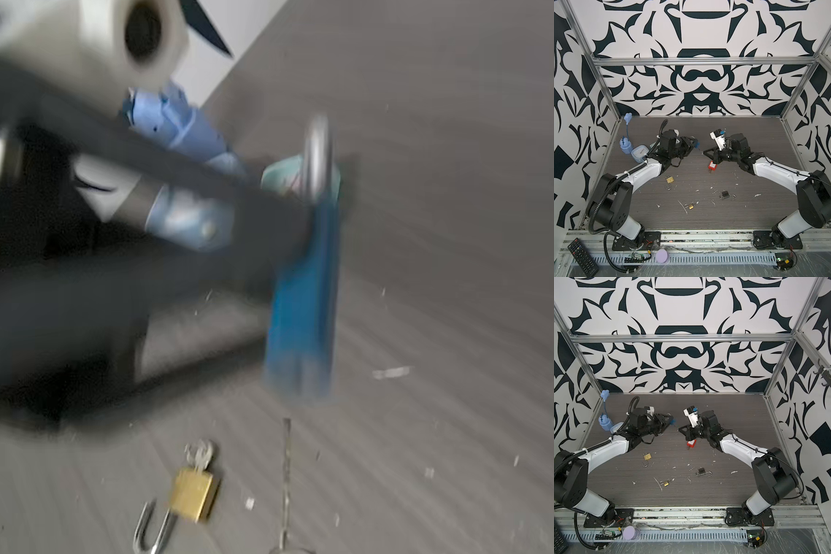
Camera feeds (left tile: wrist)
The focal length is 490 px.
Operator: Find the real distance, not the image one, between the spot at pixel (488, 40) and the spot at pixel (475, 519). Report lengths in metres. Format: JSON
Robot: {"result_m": 0.349}
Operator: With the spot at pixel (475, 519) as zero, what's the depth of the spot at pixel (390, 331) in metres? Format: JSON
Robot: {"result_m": 0.084}
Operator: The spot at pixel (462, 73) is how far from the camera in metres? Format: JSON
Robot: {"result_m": 0.408}
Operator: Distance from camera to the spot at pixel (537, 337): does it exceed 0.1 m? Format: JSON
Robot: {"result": true}
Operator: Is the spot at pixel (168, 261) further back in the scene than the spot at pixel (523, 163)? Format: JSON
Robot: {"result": false}
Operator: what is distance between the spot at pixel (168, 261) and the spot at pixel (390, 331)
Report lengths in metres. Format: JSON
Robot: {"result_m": 0.239}
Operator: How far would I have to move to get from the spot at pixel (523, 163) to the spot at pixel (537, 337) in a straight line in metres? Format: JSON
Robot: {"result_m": 0.122}
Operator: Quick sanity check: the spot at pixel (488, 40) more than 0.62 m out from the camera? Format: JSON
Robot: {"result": false}
